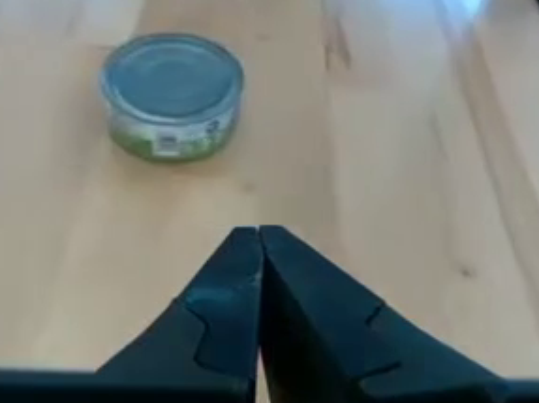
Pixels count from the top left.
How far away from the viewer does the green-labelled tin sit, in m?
From the viewpoint of this photo, the green-labelled tin is 0.363m away.

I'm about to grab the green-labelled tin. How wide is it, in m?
The real-world width of the green-labelled tin is close to 0.077m.

